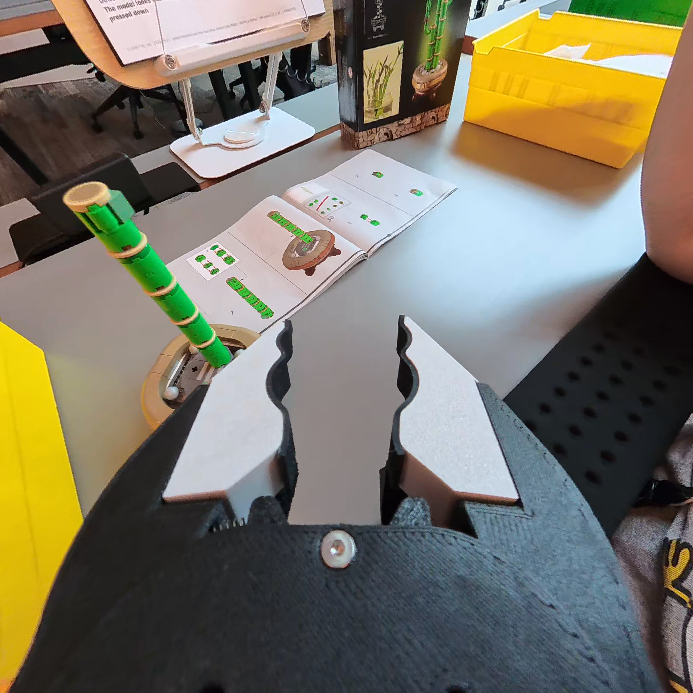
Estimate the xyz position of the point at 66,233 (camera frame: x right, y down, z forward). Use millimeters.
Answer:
(-378, -153, 393)

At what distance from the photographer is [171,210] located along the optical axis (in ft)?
1.391

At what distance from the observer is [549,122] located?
1.467ft

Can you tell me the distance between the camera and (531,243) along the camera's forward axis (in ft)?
1.179

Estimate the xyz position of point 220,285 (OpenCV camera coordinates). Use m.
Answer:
(-0.149, -0.072, 0.343)

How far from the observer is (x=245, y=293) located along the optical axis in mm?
335

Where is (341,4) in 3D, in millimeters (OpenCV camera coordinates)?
(-6, -439, 373)

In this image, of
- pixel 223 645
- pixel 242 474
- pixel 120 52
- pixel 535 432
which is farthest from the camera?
pixel 120 52

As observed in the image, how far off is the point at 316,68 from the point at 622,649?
11.804 feet

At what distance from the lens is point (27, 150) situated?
205.6 centimetres

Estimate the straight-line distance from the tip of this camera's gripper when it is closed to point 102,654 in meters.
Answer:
0.131

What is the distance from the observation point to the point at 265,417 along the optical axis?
0.264ft

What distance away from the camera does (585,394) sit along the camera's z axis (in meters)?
0.237

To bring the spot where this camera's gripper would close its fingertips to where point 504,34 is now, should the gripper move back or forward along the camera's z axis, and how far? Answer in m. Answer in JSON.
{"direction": "forward", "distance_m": 0.330}

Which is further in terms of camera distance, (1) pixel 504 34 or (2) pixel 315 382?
(1) pixel 504 34

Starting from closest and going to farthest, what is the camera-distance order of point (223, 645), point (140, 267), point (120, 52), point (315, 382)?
point (223, 645) → point (140, 267) → point (315, 382) → point (120, 52)

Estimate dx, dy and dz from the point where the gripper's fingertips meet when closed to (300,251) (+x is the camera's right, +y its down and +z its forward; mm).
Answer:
(-56, -102, 203)

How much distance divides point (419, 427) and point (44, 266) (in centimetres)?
51.7

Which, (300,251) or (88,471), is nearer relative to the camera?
(88,471)

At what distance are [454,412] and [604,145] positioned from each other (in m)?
0.573

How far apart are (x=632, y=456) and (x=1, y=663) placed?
0.373m

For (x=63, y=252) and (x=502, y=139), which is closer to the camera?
(x=63, y=252)

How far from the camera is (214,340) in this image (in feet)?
0.669

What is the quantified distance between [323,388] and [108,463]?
189mm

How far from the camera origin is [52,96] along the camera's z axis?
2.562 m

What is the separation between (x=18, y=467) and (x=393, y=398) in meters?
0.271

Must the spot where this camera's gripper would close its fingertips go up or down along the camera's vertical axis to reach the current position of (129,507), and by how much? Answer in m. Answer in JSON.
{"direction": "down", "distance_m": 0.048}
